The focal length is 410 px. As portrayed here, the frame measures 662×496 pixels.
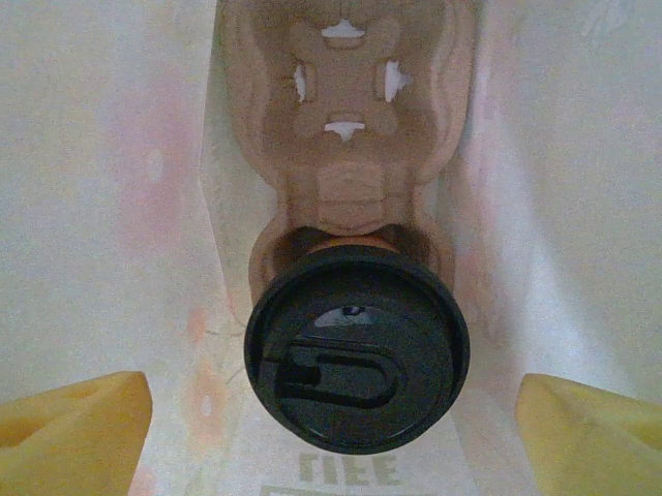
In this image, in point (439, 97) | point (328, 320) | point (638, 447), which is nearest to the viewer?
point (638, 447)

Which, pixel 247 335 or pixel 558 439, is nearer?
pixel 558 439

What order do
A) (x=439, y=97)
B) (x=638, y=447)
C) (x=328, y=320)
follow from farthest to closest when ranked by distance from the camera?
(x=439, y=97), (x=328, y=320), (x=638, y=447)

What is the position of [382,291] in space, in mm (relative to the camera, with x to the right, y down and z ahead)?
(19, 15, 143)

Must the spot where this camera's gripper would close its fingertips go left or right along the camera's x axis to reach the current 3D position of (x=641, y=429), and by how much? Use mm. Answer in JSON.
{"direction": "right", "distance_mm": 54}

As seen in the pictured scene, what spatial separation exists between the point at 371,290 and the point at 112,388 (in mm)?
86

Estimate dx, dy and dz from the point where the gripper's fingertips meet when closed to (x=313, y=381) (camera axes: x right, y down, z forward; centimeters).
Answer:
(-0.7, 1.6, 5.5)

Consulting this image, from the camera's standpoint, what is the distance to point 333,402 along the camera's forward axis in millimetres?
152

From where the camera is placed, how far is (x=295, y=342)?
144mm

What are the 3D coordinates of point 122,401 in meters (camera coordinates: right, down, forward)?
(-0.042, 0.032, 0.083)

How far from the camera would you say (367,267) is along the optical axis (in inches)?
5.84

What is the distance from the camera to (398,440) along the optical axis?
157mm

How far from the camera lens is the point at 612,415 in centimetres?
7.1

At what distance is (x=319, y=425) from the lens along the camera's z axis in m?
0.155

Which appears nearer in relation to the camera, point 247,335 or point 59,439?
point 59,439

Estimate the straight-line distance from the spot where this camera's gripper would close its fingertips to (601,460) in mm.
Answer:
52

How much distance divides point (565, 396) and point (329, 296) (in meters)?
0.078

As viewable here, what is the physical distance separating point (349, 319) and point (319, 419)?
43 mm

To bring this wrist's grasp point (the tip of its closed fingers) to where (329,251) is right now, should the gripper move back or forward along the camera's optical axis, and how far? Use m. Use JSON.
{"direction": "forward", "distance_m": 0.057}

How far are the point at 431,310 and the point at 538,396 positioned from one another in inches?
2.50

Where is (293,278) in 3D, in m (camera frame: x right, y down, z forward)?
(-0.013, 0.011, 0.147)

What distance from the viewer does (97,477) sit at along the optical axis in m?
0.075

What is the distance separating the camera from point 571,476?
7.5 cm

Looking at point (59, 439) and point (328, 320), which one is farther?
point (328, 320)

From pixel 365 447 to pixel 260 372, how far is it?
0.172 ft

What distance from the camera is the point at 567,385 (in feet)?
0.274

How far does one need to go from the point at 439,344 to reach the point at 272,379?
62 mm
